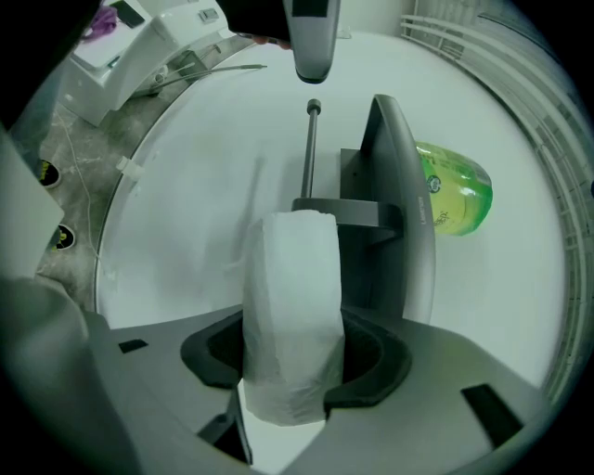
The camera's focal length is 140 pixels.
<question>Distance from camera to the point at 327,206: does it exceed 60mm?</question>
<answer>Yes</answer>
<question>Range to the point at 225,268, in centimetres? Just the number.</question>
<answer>18.4</answer>
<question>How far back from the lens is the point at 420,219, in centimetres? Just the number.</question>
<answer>6.6</answer>
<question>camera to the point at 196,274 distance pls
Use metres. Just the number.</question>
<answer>0.192</answer>
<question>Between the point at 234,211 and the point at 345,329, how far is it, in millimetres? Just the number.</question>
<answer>202</answer>
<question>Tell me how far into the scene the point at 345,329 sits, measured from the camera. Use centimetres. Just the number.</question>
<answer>7.3</answer>
